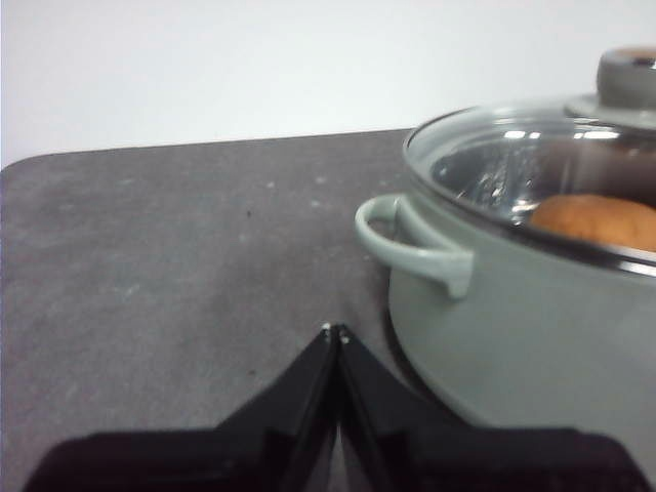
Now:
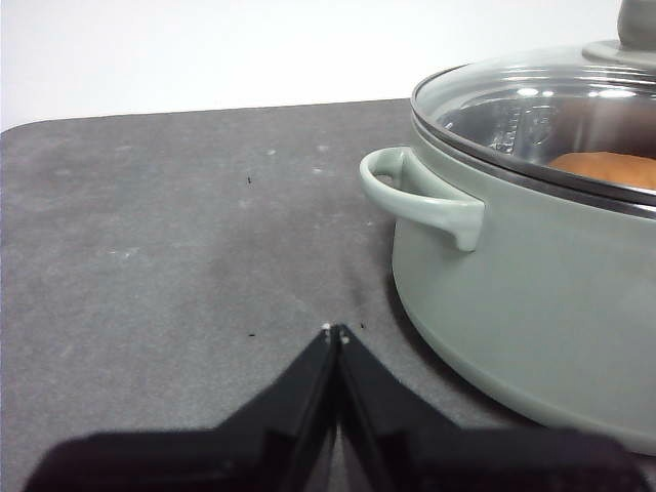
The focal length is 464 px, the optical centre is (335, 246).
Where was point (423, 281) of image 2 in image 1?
[418, 322]
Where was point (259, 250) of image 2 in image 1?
[259, 285]
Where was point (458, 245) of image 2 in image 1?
[450, 293]
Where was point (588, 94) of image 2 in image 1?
[574, 137]
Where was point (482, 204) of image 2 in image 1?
[471, 255]
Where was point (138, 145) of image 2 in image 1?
[140, 178]
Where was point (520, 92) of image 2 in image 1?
[508, 135]
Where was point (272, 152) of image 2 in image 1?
[271, 184]
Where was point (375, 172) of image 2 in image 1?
[370, 220]
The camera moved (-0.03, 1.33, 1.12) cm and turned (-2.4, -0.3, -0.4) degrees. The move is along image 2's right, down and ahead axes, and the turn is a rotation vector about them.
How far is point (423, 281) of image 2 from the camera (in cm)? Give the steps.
Same point in image 1: (418, 322)
Lens distortion: small
Corrected for the turn = (418, 322) rotated by (2.4, 0.3, 0.4) degrees = (420, 303)
Shift in y = 303 - 281 = 22 px
Pixels from centre = 303 - 246 = 57 px
Depth = (focal length * move down - pixels from centre * move ahead) / shift = (464 * 1.33 - 57 * 1.12) / 22 = (617.12 - 63.84) / 22 = 553.28 / 22 = 25.1 cm
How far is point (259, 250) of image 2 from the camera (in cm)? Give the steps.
Same point in image 1: (259, 285)
Lens distortion: small
Corrected for the turn = (259, 285) rotated by (2.4, 0.3, 0.4) degrees = (261, 265)
Shift in y = 265 - 250 = 15 px
Pixels from centre = 265 - 246 = 19 px
Depth = (focal length * move down - pixels from centre * move ahead) / shift = (464 * 1.33 - 19 * 1.12) / 15 = (617.12 - 21.28) / 15 = 595.84 / 15 = 39.7 cm
